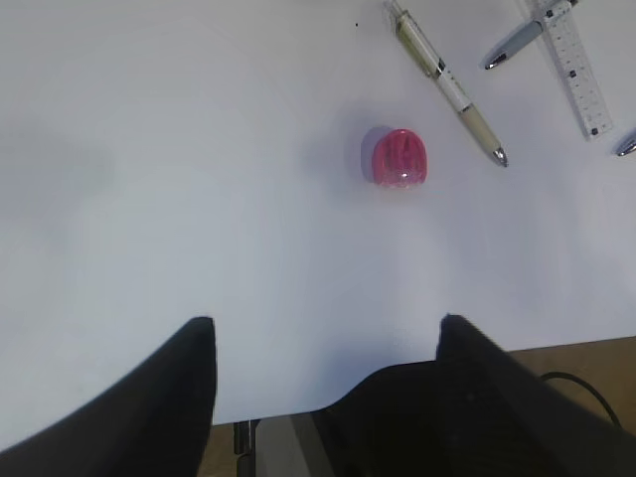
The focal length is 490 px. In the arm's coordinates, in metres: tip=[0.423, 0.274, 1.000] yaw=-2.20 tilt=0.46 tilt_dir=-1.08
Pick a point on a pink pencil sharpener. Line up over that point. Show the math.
Pink pencil sharpener: pixel (400, 153)
Going straight down, the gripper lands at: (255, 280)
Offset right in the picture ≈ 0.101 m
Offset up in the picture ≈ 0.090 m
Picture right, in the arm's axes = (cos(yaw), sin(yaw)) = (cos(-2.20), sin(-2.20)) = (-0.589, -0.808)
Picture up, in the arm's axes = (-sin(yaw), cos(yaw)) = (0.808, -0.589)
Move = offset right × picture right + offset up × picture up = 0.101 × (-0.589, -0.808) + 0.090 × (0.808, -0.589) = (0.013, -0.135) m
Target = tip + move = (0.423, 0.274) + (0.013, -0.135) = (0.436, 0.139) m
Length of the move = √(0.013² + (-0.135)²) = 0.136 m
Lined up before the move (within 0.02 m)? 0.136 ≥ 0.02, so no
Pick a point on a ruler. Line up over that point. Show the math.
Ruler: pixel (568, 55)
Going straight down, the gripper lands at: (255, 280)
Offset right in the picture ≈ 0.244 m
Offset up in the picture ≈ 0.175 m
Picture right, in the arm's axes = (cos(yaw), sin(yaw)) = (cos(-2.20), sin(-2.20)) = (-0.589, -0.808)
Picture up, in the arm's axes = (-sin(yaw), cos(yaw)) = (0.808, -0.589)
Move = offset right × picture right + offset up × picture up = 0.244 × (-0.589, -0.808) + 0.175 × (0.808, -0.589) = (-0.002, -0.300) m
Target = tip + move = (0.423, 0.274) + (-0.002, -0.300) = (0.421, -0.026) m
Length of the move = √((-0.002)² + (-0.300)²) = 0.300 m
Lined up before the move (within 0.02 m)? 0.300 ≥ 0.02, so no
